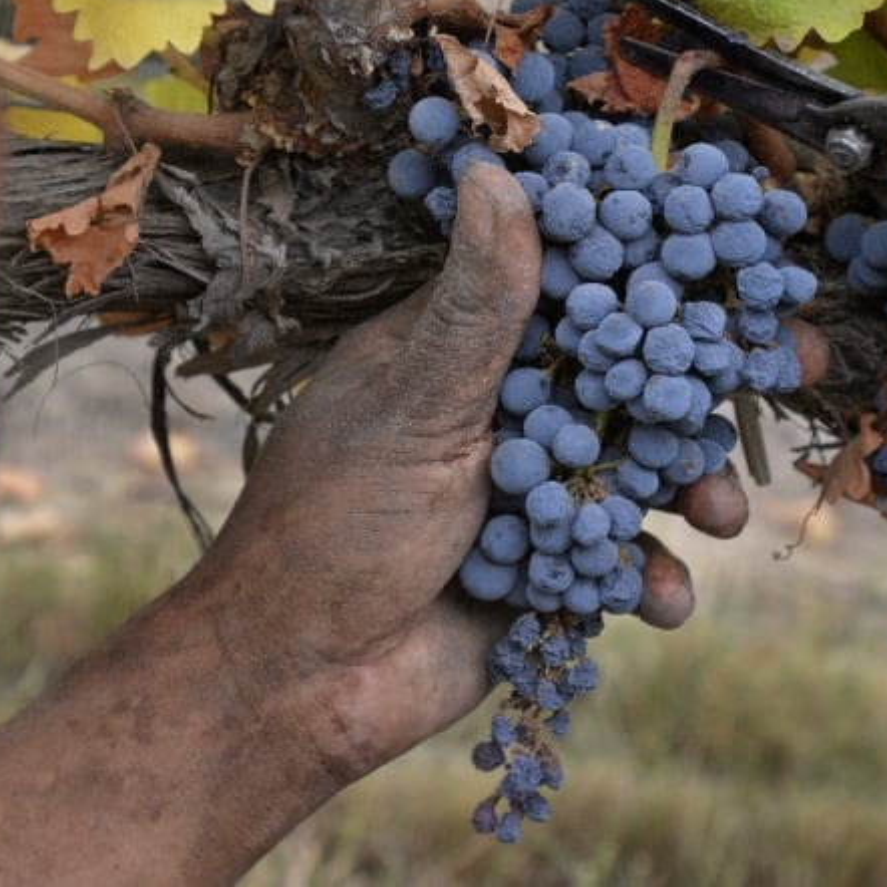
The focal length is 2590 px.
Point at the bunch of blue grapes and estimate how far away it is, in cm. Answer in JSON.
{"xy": [605, 374], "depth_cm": 60.2}
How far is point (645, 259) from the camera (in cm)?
60.9
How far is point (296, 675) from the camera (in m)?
0.655
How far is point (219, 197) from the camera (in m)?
0.664
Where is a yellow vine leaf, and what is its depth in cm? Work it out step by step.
Location: (139, 19)
Opposite edges: (53, 7), (267, 11)
Size in the image = √((267 - 53)² + (11 - 7)²) = 214 px
True size ≈ 5.3 cm
Depth = focal length · true size / size in the image = 2590 · 5.3 / 214 = 64.1 cm
